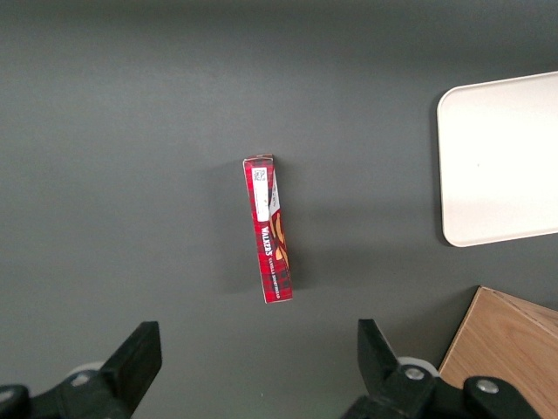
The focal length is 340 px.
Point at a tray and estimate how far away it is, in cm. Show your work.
Position in the image: (501, 157)
Endpoints: (496, 81), (502, 241)
Span in the image = sqrt((502 - 496)^2 + (241 - 81)^2) = 160 px
Physical span ≈ 26.7 cm
Depth = focal length * physical span / span in the image = 340 * 26.7 / 160 = 56.7 cm
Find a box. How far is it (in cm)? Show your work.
Position in the image: (271, 229)
Endpoints: (257, 155), (280, 301)
Span in the image = sqrt((280 - 257)^2 + (301 - 155)^2) = 148 px
Physical span ≈ 21.4 cm
Depth = focal length * physical span / span in the image = 340 * 21.4 / 148 = 49.2 cm
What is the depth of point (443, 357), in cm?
63.6
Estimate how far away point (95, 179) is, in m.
0.56
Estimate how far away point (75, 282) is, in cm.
59.5
